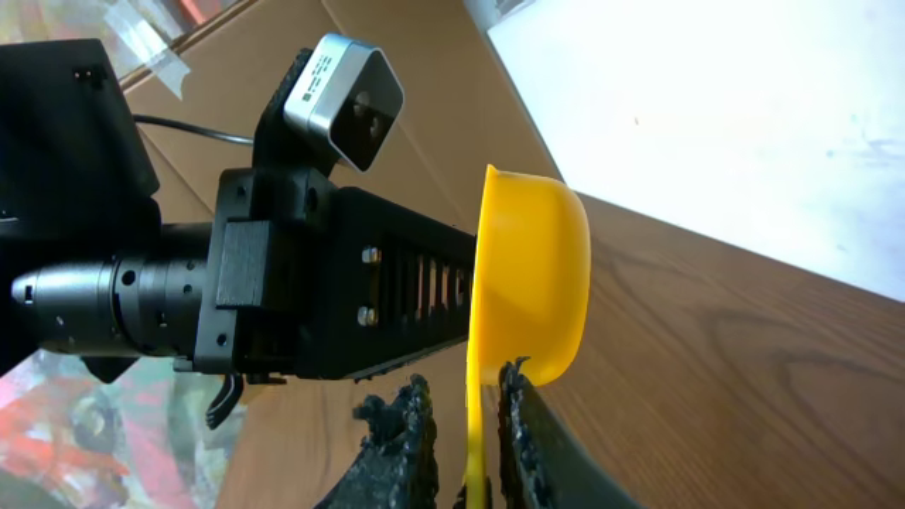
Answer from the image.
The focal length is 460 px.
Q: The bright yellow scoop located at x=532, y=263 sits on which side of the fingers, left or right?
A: My answer: right.
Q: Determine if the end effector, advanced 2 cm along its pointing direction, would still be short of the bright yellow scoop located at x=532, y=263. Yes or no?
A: yes
